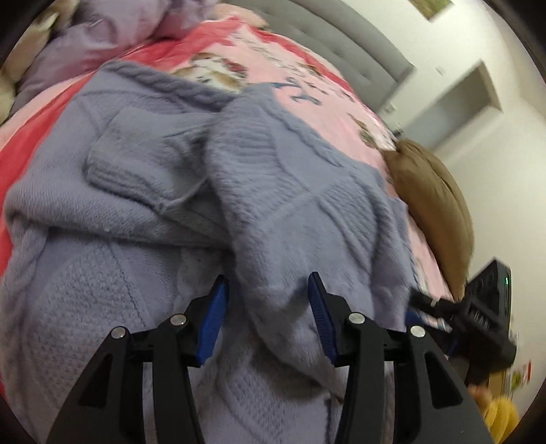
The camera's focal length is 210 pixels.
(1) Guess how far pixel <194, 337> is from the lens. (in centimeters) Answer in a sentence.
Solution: It's about 6.8 cm away.
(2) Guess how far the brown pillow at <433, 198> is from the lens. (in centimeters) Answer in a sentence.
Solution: It's about 38.9 cm away.
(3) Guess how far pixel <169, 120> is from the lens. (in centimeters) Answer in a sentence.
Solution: It's about 13.9 cm away.
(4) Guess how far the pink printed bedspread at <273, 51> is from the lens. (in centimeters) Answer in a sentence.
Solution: It's about 64.4 cm away.
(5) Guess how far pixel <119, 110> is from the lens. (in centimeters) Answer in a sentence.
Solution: It's about 11.6 cm away.
